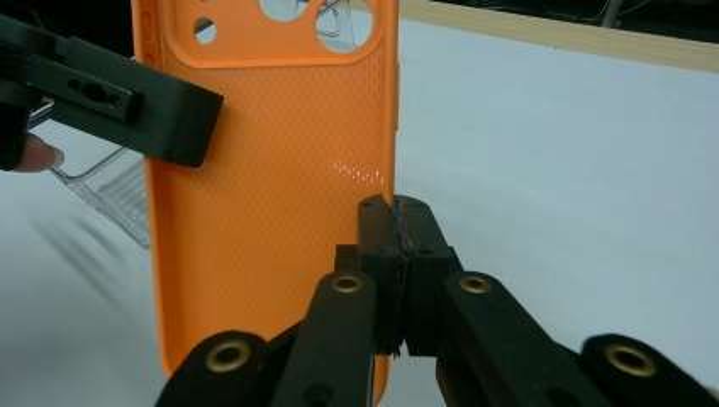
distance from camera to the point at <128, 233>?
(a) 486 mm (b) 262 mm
b
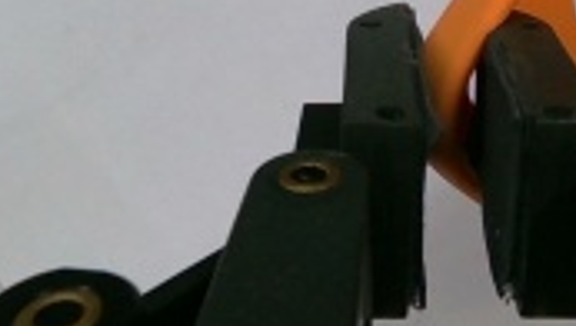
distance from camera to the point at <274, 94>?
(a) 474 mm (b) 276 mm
b
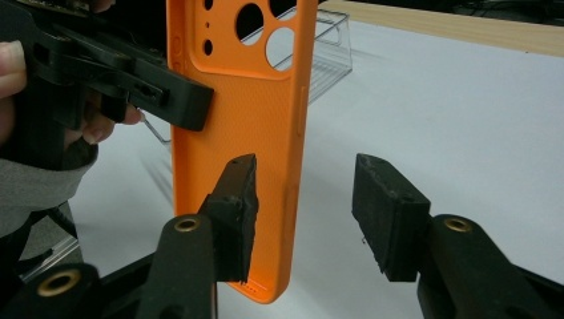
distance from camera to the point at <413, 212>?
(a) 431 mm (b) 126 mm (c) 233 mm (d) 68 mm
d
